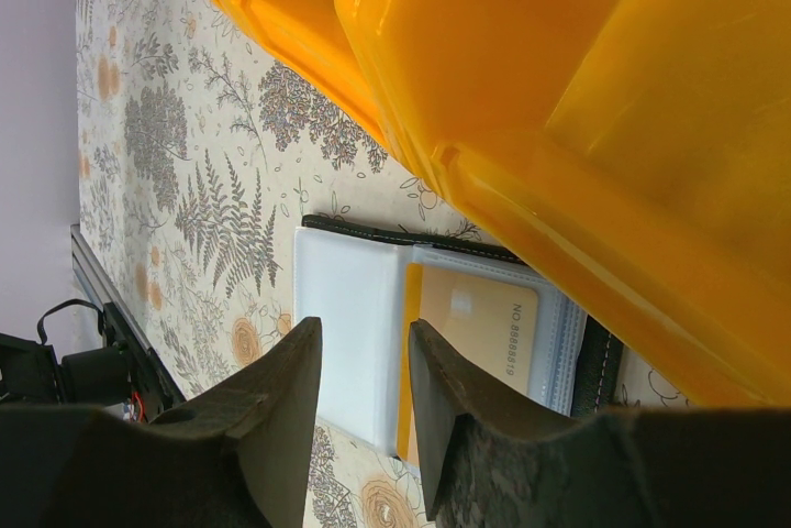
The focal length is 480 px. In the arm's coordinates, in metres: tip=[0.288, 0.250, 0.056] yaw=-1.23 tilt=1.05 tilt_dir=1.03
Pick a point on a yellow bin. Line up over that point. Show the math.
Yellow bin: pixel (610, 123)
Spot straight below the gripper: (445, 308)
Gap right in the picture ≈ 0.052 m
Gap up in the picture ≈ 0.060 m
Picture right, in the arm's axes = (cos(yaw), sin(yaw)) = (cos(-1.23), sin(-1.23)) = (0.334, -0.942)
Picture up, in the arm's axes = (-sin(yaw), cos(yaw)) = (0.942, 0.334)
Move = gap right · picture right + gap up · picture up = 0.052 · (0.334, -0.942) + 0.060 · (0.942, 0.334) = (0.074, -0.029) m
New position = tip + move = (0.288, 0.250) + (0.074, -0.029) = (0.362, 0.221) m
Distance to move = √(0.074² + (-0.029)²) = 0.079 m
Lined up before the move (within 0.02 m)? 0.079 ≥ 0.02, so no
